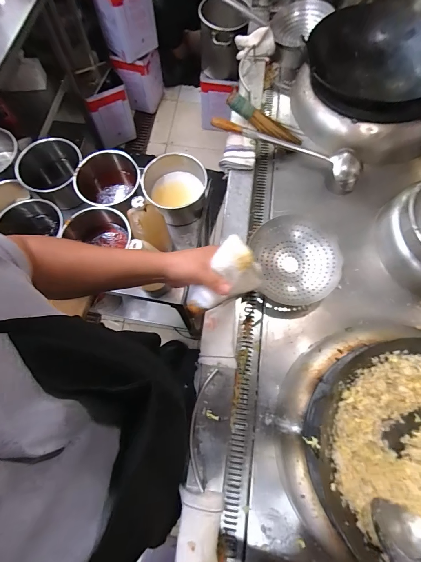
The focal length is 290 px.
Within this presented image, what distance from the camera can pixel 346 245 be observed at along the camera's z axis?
2.867 feet

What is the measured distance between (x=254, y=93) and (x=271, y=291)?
75.9 cm

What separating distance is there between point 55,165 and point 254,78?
818mm

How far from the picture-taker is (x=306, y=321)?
0.827 metres

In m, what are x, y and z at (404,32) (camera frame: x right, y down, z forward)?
(0.683, -0.874, 1.001)

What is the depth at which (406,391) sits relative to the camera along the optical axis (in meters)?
0.633

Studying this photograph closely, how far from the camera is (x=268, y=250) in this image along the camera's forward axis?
85.2cm

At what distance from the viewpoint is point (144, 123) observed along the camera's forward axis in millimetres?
1987

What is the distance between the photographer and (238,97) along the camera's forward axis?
2.995 ft

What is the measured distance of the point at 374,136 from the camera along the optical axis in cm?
93.2

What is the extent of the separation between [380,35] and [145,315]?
1.394 metres

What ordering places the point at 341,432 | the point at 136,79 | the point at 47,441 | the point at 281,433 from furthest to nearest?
the point at 136,79 > the point at 281,433 > the point at 341,432 > the point at 47,441

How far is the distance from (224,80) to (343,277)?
4.789ft

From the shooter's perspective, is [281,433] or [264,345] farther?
[264,345]

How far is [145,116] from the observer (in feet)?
6.595

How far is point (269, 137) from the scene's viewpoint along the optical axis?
944 millimetres

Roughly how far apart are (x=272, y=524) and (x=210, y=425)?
0.276 m

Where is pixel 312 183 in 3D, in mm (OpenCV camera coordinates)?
(359, -343, 1010)

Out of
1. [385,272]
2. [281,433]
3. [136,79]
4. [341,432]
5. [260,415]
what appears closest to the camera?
[341,432]

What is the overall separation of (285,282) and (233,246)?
43.3cm

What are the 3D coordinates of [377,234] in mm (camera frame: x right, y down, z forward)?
(508, -143, 876)

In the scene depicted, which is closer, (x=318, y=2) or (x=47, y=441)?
(x=47, y=441)

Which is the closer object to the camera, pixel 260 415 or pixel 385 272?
pixel 260 415
